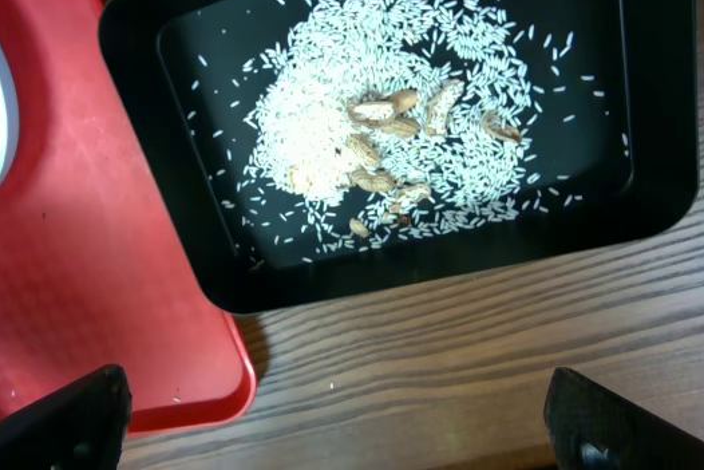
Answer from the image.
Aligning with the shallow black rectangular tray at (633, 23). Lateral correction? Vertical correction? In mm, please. right by 146 mm / up by 75 mm
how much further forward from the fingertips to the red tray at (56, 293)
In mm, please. about 205 mm
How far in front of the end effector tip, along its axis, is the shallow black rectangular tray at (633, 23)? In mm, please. about 165 mm
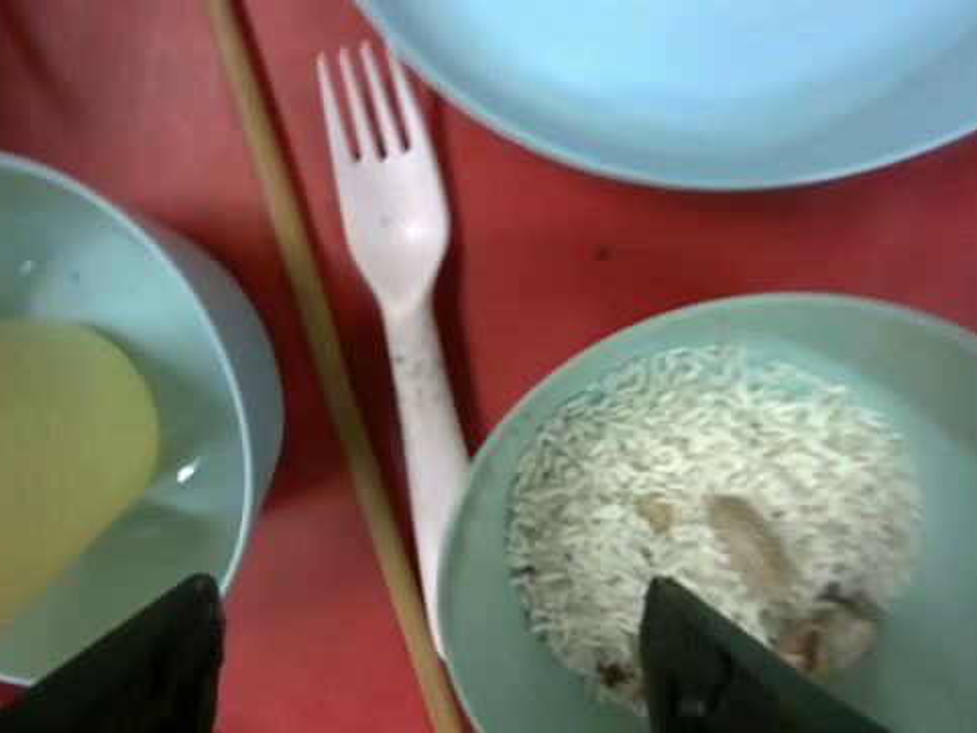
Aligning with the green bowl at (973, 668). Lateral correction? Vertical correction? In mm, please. right by 118 mm / down by 48 mm
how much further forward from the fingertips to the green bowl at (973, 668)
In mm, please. about 31 mm
